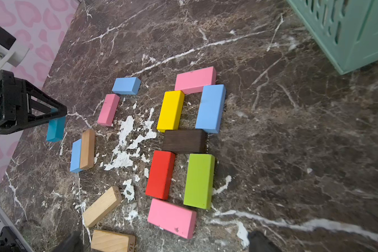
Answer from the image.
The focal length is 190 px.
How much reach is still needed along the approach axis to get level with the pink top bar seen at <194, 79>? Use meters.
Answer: 0.223 m
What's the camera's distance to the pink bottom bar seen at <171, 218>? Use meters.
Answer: 0.232 m
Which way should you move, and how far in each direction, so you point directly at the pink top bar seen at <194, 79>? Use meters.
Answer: Right: 0.043 m; up: 0.033 m
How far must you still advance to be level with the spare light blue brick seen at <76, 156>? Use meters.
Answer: 0.259 m
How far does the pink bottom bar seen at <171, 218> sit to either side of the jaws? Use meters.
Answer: Right: 0.008 m
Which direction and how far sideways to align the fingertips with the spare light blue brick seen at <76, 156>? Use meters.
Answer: Left: 0.181 m
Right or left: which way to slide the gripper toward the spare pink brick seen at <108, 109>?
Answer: Left
